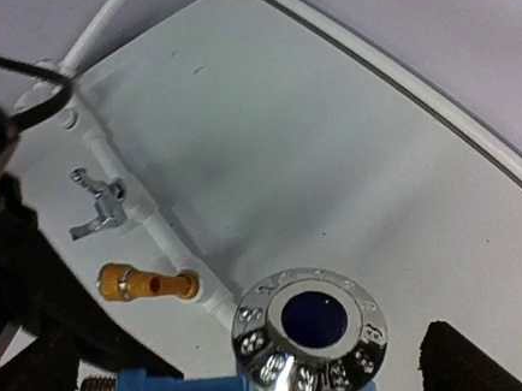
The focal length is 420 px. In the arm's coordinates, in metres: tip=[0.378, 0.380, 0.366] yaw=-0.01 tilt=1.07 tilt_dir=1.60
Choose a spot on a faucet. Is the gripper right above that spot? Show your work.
Faucet: pixel (107, 193)
Spot straight below the gripper: (258, 350)
Error right in the image ≈ -0.185 m
Error up in the image ≈ 0.199 m
Image right, in the arm's axes = (cos(yaw), sin(yaw)) = (cos(-0.01), sin(-0.01)) = (1.000, -0.010)
Image up, in the arm's axes = (-sin(yaw), cos(yaw)) = (0.010, 1.000)
Move = error right × image right + error up × image up = -0.185 × (1.000, -0.010) + 0.199 × (0.010, 1.000) = (-0.183, 0.201) m
Target = tip + move = (0.378, 0.380) + (-0.183, 0.201) = (0.195, 0.581) m
Distance to move = √((-0.183)² + 0.201²) = 0.272 m
Lined up (within 0.02 m)? 0.272 ≥ 0.02, so no
